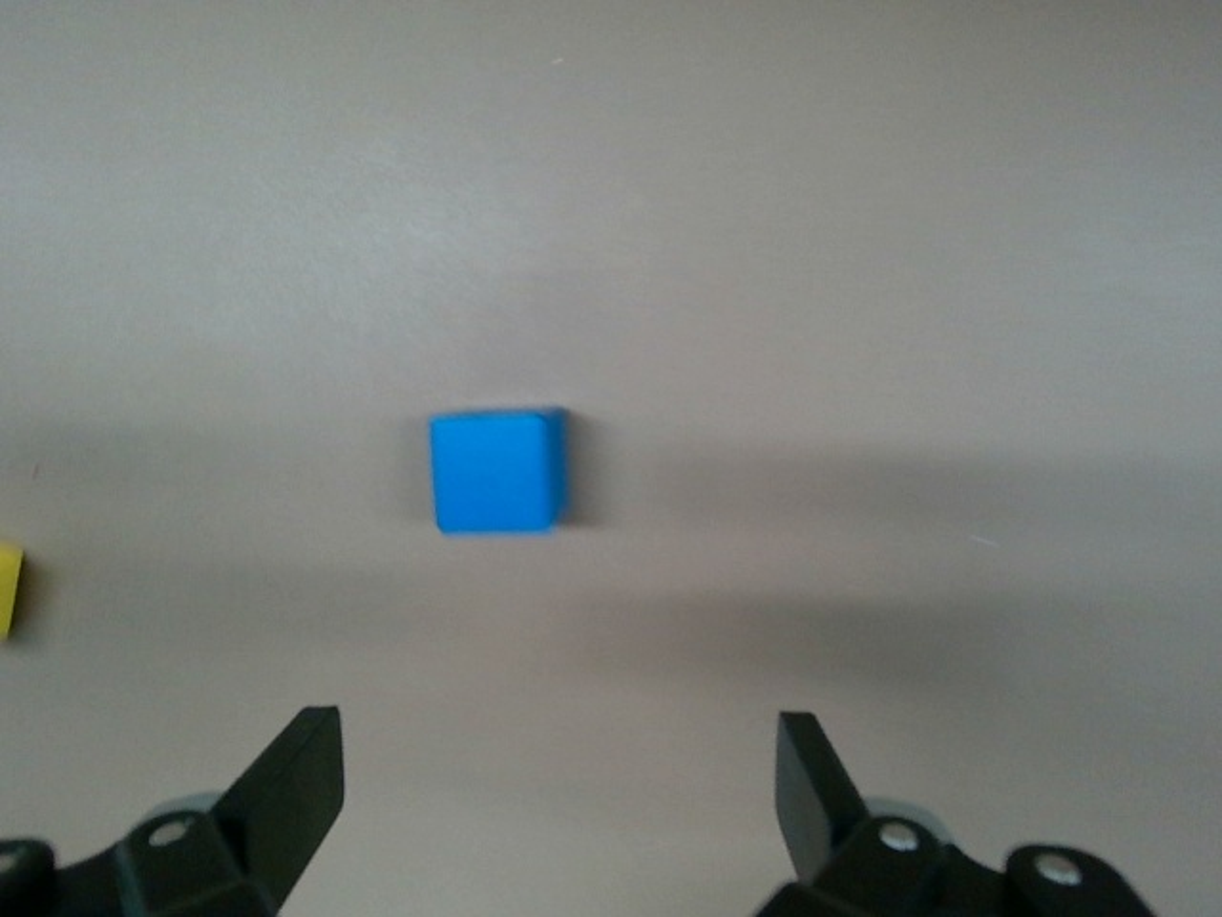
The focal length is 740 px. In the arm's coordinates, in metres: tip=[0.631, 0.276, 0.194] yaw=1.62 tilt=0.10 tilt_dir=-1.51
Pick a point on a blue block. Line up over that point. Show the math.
Blue block: at (499, 459)
Where the gripper would land: (632, 536)
Offset right in the picture ~ -0.050 m
Offset up in the picture ~ 0.045 m
Picture right, in the arm's axes = (cos(yaw), sin(yaw)) = (cos(1.62), sin(1.62)) = (-0.049, 0.999)
Picture up, in the arm's axes = (-sin(yaw), cos(yaw)) = (-0.999, -0.049)
Move = offset right * picture right + offset up * picture up = -0.050 * (-0.049, 0.999) + 0.045 * (-0.999, -0.049) = (-0.043, -0.052) m
Goal = tip + move = (0.631, 0.276) + (-0.043, -0.052) = (0.588, 0.224) m
Distance to move = sqrt((-0.043)**2 + (-0.052)**2) = 0.067 m
Lined up to begin with (within 0.02 m)? 0.067 >= 0.02, so no
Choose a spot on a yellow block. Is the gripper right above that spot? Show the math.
Yellow block: at (10, 554)
Where the gripper would land: (632, 536)
Offset right in the picture ~ -0.328 m
Offset up in the picture ~ -0.012 m
Picture right, in the arm's axes = (cos(yaw), sin(yaw)) = (cos(1.62), sin(1.62)) = (-0.049, 0.999)
Picture up, in the arm's axes = (-sin(yaw), cos(yaw)) = (-0.999, -0.049)
Move = offset right * picture right + offset up * picture up = -0.328 * (-0.049, 0.999) + (-0.012) * (-0.999, -0.049) = (0.028, -0.327) m
Goal = tip + move = (0.631, 0.276) + (0.028, -0.327) = (0.659, -0.051) m
Distance to move = sqrt(0.028**2 + (-0.327)**2) = 0.328 m
Lined up (within 0.02 m)? 0.328 >= 0.02, so no
